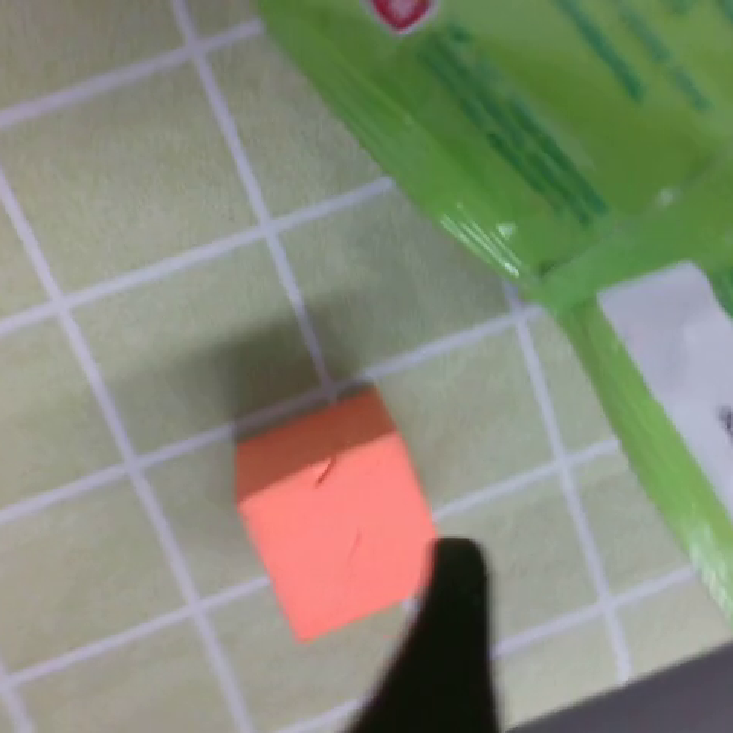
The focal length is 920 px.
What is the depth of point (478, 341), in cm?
21.3
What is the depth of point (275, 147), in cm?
19.3
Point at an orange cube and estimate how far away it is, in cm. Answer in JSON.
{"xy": [335, 527], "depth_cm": 18.5}
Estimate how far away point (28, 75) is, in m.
0.183
